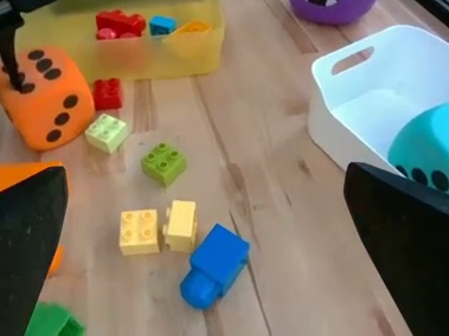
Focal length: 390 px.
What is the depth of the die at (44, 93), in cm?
40.6
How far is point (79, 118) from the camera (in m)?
0.42
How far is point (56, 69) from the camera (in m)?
0.39
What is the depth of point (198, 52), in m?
0.45
